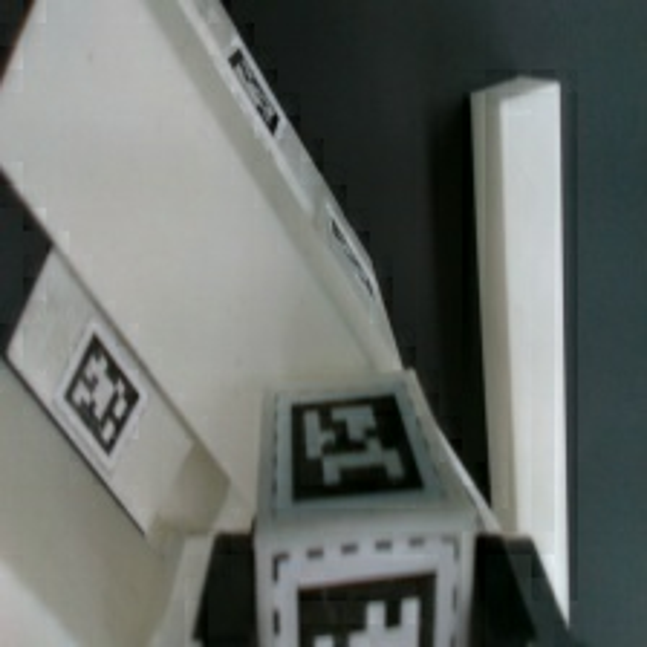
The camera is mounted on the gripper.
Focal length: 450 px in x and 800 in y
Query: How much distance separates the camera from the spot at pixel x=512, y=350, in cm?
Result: 17 centimeters.
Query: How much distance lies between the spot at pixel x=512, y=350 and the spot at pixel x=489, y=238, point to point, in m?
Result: 0.03 meters.
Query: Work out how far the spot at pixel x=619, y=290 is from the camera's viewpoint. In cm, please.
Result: 20 centimeters.
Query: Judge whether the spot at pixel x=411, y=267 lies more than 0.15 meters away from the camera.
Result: Yes.
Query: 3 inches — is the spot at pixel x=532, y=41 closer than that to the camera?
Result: No.
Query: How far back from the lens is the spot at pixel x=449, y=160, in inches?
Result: 7 inches.
